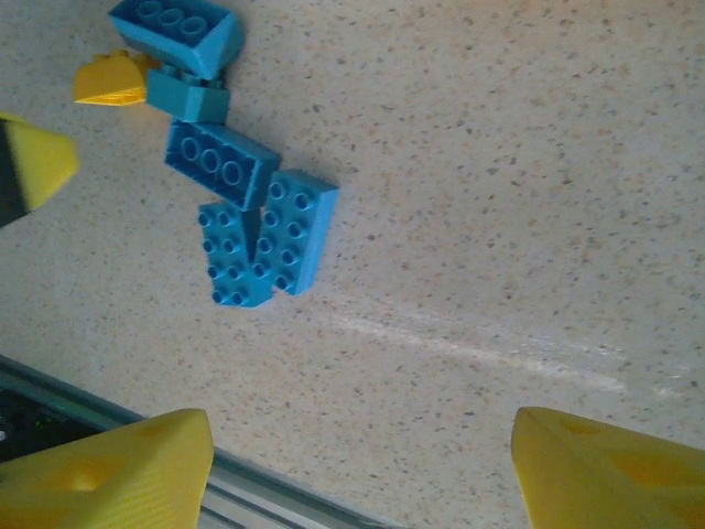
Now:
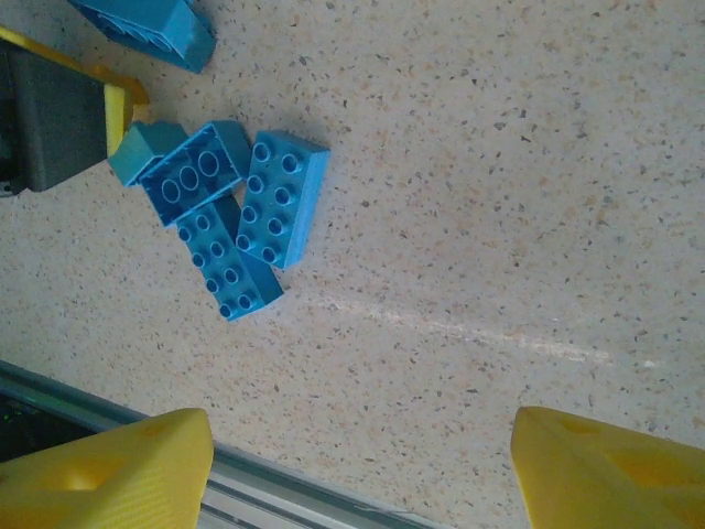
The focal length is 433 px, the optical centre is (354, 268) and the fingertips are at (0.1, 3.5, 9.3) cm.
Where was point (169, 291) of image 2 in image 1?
[191, 311]
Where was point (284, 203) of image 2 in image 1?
[296, 236]
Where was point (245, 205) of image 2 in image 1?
[261, 237]
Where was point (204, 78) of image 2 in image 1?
[228, 121]
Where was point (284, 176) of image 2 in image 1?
[297, 213]
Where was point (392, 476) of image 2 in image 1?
[395, 493]
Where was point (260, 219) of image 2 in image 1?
[274, 250]
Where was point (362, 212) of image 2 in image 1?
[368, 244]
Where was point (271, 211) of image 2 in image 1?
[284, 243]
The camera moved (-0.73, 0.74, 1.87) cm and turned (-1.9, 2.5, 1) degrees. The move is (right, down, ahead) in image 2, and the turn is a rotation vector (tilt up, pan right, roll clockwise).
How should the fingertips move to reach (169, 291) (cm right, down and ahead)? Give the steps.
Same point in image 1: (191, 311)
Lens distortion: small
With the camera's turn undone = (191, 311) rotated by (1.9, -2.5, -1) degrees = (170, 300)
Shift in y = 300 - 291 = 9 px, too small to triangulate
Depth ~ 29.0 cm
Right of the camera = (x - centre x) * depth / focal length = (169 - 354) * 29.0 / 433 = -12.4 cm
Down from the camera = (y - centre y) * depth / focal length = (291 - 268) * 29.0 / 433 = 1.5 cm
From the fingertips = (right, down, depth) - fingertips = (-12.4, 1.5, 29.0) - (0.1, 3.5, 9.3) = (-12.5, -2.0, 19.7) cm
Between the fingers? no
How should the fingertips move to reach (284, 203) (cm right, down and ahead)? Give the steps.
Same point in image 1: (296, 236)
Lens distortion: small
With the camera's turn undone = (296, 236) rotated by (1.9, -2.5, -1) degrees = (276, 222)
Shift in y = 222 - 203 = 19 px
Pixels from centre = 222 - 268 = -46 px
Depth = (focal length * move down - pixels from centre * move ahead) / shift = (433 * 0.74 - (-46) * 1.87) / 19 = (320.42 - (-86.02)) / 19 = 406.44 / 19 = 21.4 cm
Right of the camera = (x - centre x) * depth / focal length = (284 - 354) * 21.4 / 433 = -3.5 cm
Down from the camera = (y - centre y) * depth / focal length = (203 - 268) * 21.4 / 433 = -3.2 cm
From the fingertips = (right, down, depth) - fingertips = (-3.5, -3.2, 21.4) - (0.1, 3.5, 9.3) = (-3.6, -6.7, 12.1) cm
Between the fingers? no
